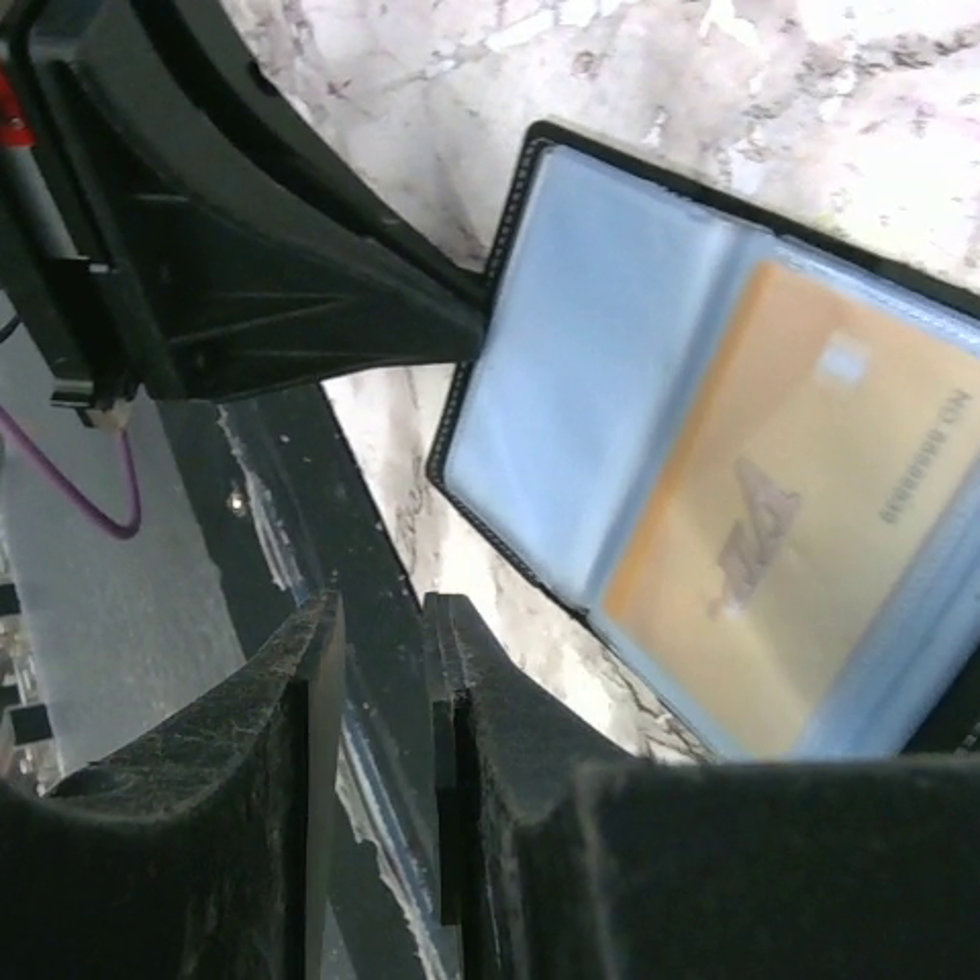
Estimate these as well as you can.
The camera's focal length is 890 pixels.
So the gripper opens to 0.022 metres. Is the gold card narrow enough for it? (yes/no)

No

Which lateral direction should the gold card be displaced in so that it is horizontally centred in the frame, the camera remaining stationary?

left

